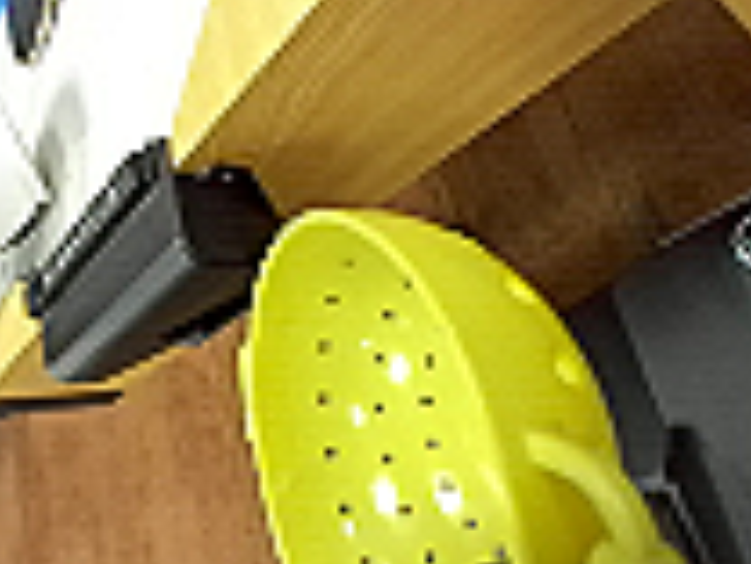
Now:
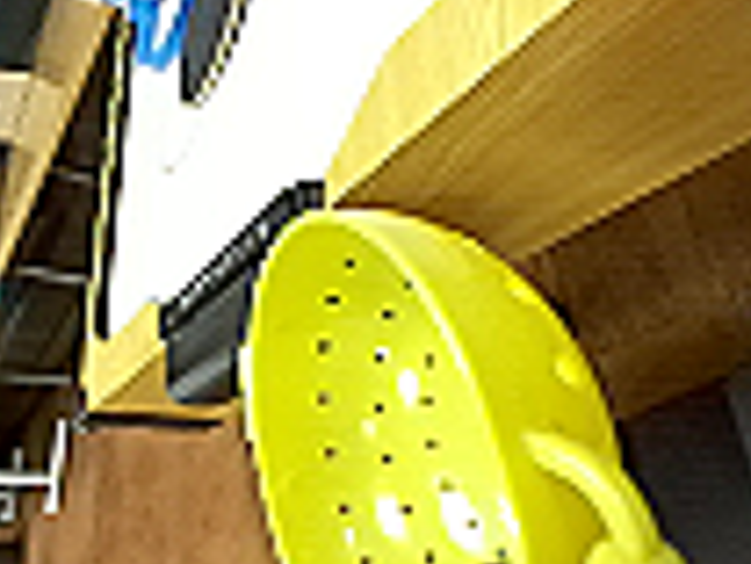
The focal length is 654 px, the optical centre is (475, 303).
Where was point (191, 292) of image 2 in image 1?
[54, 268]
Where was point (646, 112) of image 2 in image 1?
[476, 40]
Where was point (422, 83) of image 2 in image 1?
[251, 28]
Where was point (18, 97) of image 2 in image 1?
out of view
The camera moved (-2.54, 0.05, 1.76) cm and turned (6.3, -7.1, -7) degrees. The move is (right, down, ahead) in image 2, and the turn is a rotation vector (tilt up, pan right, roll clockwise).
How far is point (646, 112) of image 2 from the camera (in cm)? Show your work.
Match in image 1: (476, 40)
Lens distortion: small
Corrected for the turn = (476, 40) rotated by (-6.3, 7.1, 7) degrees = (583, 125)
Shift in x = 583 − 646 = -63 px
Pixels from centre = 583 − 475 = 108 px
Depth = (focal length × move right − pixels from centre × move ahead) / shift = (654 × (-2.54) − 108 × 1.76) / (-63) = (-1661.16 − 190.08) / (-63) = -1851.24 / (-63) = 29.4 cm
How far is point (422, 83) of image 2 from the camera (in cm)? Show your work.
Match in image 1: (251, 28)
Lens distortion: small
Corrected for the turn = (251, 28) rotated by (-6.3, 7.1, 7) degrees = (373, 97)
Shift in x = 373 − 422 = -49 px
Pixels from centre = 373 − 475 = -102 px
Depth = (focal length × move right − pixels from centre × move ahead) / shift = (654 × (-2.54) − (-102) × 1.76) / (-49) = (-1661.16 − (-179.52)) / (-49) = -1481.64 / (-49) = 30.2 cm
